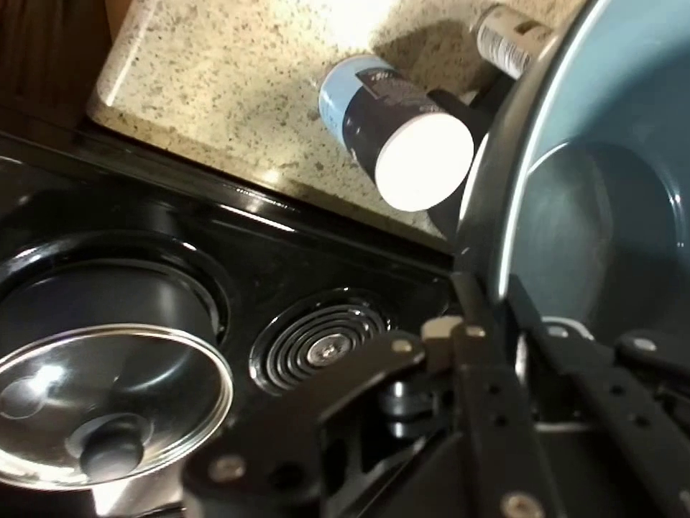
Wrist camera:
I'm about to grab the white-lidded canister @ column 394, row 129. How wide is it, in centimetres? approx. 7.9 centimetres
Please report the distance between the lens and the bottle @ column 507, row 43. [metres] approx. 0.481 metres
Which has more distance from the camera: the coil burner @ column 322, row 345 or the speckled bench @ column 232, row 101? the coil burner
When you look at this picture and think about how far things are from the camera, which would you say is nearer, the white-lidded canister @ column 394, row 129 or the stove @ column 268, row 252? the white-lidded canister
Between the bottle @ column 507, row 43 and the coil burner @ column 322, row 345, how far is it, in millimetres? approx. 379 millimetres
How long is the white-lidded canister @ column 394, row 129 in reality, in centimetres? approx. 15.8 centimetres
